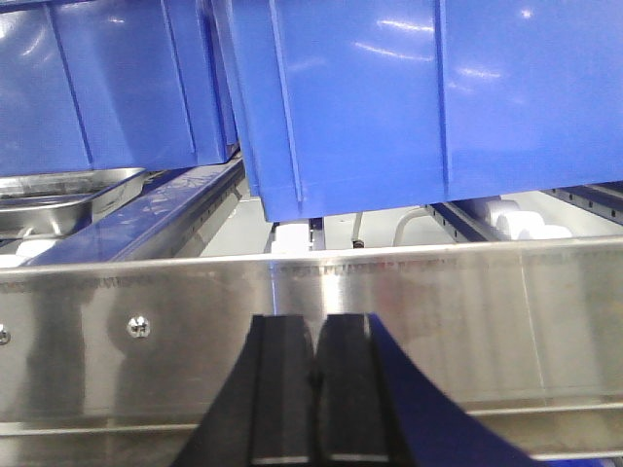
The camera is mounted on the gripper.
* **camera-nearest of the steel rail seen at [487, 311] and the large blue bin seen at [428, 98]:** The steel rail.
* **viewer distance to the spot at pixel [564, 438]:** 22.3cm.
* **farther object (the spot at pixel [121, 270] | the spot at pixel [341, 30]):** The spot at pixel [341, 30].
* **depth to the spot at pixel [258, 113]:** 31.5cm.
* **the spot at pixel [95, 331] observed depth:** 20.9cm.
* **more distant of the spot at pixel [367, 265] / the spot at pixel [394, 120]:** The spot at pixel [394, 120].
